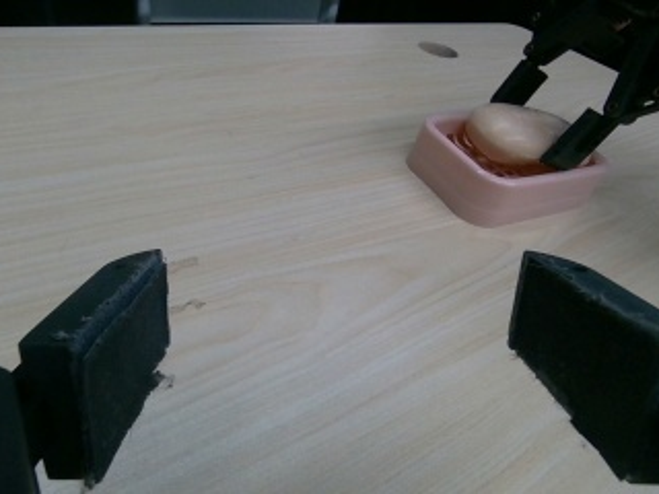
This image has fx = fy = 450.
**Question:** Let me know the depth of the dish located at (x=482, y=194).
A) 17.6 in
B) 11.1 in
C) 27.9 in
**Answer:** B

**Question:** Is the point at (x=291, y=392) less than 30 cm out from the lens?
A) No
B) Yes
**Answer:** B

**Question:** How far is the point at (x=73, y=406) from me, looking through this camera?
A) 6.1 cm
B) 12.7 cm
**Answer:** A

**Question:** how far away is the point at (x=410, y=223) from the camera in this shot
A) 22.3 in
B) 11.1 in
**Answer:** B

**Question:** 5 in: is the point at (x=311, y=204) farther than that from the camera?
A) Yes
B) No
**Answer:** A

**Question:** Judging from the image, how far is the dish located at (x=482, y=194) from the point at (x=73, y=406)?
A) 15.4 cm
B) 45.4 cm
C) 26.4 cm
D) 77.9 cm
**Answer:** C

